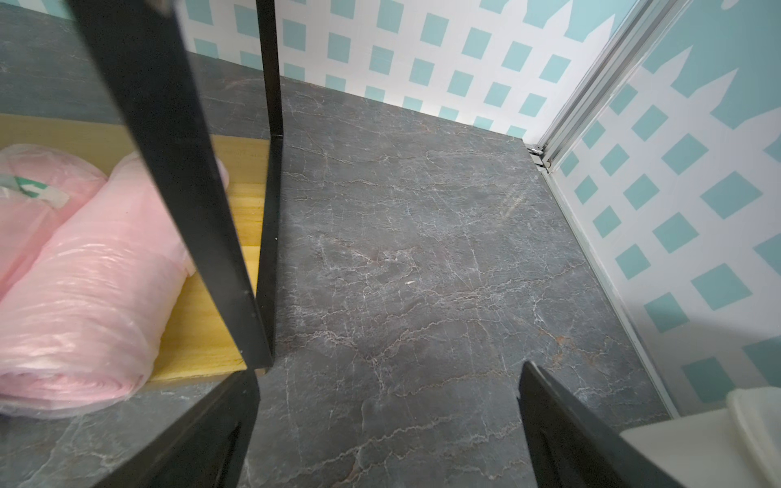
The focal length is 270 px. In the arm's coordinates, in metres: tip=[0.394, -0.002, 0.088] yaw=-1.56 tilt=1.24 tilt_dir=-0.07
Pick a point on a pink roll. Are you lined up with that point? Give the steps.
Pink roll: at (85, 312)
Going straight down, the gripper lands at: (353, 437)
Offset right in the image ≈ -0.117 m
Offset up in the image ≈ 0.023 m
Image right, in the arm's axes = (cos(yaw), sin(yaw)) = (cos(-1.56), sin(-1.56)) = (0.011, -1.000)
Image up, in the arm's axes = (-sin(yaw), cos(yaw)) = (1.000, 0.011)
Move = offset right × image right + offset up × image up = -0.117 × (0.011, -1.000) + 0.023 × (1.000, 0.011) = (0.022, 0.117) m
Goal = tip + move = (0.394, -0.002) + (0.022, 0.117) = (0.416, 0.115) m
Length of the move = √(0.022² + 0.117²) = 0.119 m
Lined up (within 0.02 m)? 0.119 ≥ 0.02, so no
